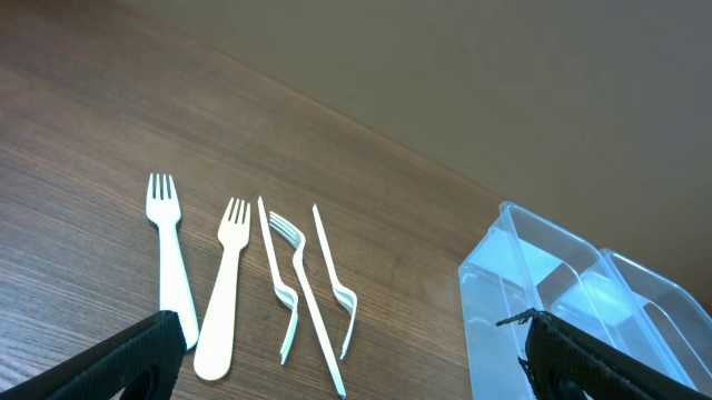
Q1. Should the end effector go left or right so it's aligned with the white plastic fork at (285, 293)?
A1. Left.

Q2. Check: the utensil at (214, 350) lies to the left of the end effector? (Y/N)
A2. Y.

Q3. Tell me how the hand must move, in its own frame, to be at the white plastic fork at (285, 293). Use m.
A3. Left by 0.057 m; down by 0.122 m; forward by 0.156 m.

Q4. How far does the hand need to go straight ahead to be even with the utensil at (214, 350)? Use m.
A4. 0.096 m.

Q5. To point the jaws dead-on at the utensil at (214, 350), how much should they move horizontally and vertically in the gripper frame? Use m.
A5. Left by 0.093 m; down by 0.119 m.

